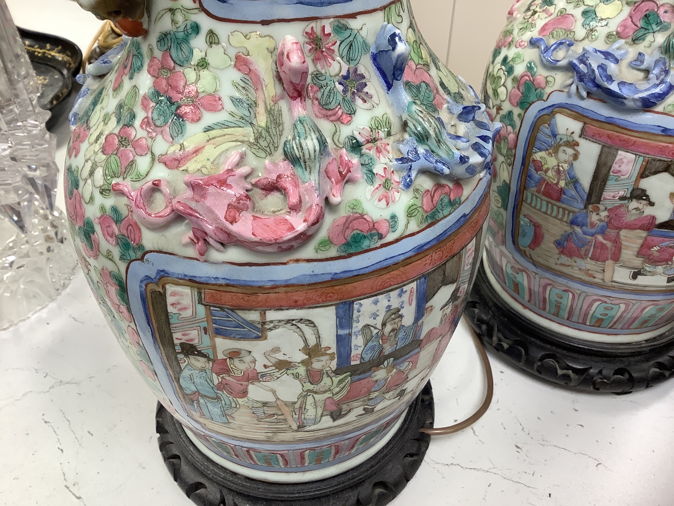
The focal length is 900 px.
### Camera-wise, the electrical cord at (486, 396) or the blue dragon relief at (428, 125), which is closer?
blue dragon relief

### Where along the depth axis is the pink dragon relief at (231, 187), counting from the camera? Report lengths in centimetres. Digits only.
37.8

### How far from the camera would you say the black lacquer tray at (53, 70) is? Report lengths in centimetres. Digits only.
92.6

